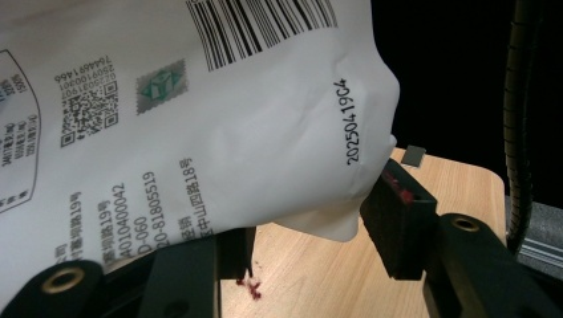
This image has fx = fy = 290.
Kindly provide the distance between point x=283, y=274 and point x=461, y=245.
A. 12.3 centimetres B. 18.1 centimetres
B

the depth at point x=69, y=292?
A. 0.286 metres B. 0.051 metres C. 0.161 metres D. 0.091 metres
B

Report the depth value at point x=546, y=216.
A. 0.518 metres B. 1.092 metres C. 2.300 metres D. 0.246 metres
B

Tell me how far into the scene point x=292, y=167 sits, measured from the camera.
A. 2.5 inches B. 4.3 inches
A

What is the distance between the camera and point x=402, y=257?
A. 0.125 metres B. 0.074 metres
B

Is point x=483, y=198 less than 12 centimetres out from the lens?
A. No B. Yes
A

